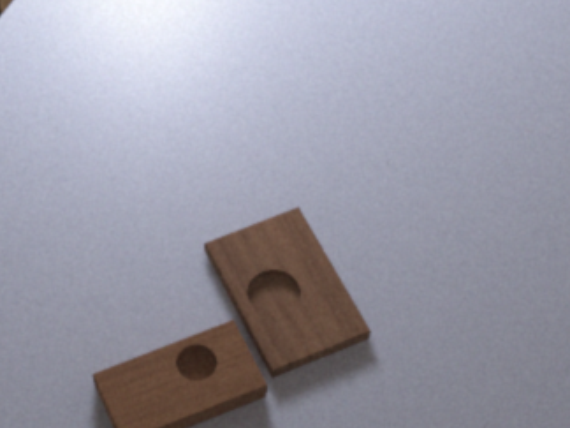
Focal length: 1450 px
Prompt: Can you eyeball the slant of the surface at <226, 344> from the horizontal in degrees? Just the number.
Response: 0

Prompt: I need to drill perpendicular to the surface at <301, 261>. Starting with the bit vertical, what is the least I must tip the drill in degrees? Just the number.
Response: 0

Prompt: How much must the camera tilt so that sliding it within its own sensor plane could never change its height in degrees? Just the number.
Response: 33

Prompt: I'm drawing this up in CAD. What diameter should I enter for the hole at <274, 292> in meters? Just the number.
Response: 0.028

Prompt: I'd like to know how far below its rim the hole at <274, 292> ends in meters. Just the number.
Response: 0.005

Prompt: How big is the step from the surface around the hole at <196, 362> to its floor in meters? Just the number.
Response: 0.008

